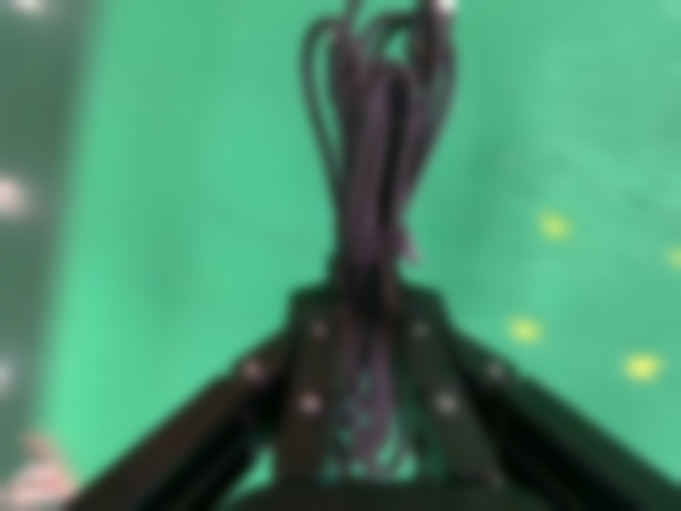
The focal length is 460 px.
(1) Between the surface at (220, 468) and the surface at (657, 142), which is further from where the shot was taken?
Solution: The surface at (657, 142) is more distant.
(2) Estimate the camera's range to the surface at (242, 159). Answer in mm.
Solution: Somewhere near 291 mm.
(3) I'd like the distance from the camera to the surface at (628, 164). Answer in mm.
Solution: Roughly 245 mm from the viewpoint.
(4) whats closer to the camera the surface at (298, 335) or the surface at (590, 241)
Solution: The surface at (298, 335) sits closer.
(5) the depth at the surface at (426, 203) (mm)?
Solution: Maybe 283 mm.
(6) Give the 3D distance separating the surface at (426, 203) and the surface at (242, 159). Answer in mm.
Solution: Straight line: 118 mm.
